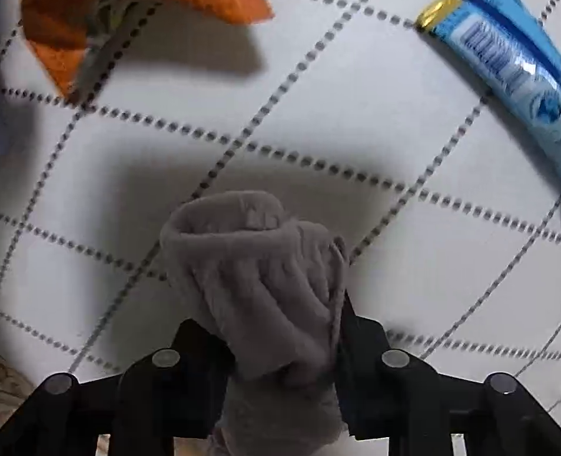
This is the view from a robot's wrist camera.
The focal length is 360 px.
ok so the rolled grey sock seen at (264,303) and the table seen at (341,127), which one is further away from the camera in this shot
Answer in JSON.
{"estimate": "table"}
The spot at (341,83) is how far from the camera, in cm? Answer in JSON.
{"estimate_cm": 10.9}
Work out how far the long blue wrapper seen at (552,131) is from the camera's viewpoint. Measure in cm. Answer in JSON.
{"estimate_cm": 10.1}
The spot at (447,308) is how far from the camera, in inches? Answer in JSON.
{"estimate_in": 5.2}
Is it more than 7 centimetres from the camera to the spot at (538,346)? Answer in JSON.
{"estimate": true}
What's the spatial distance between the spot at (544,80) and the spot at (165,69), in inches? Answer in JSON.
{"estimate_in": 5.3}
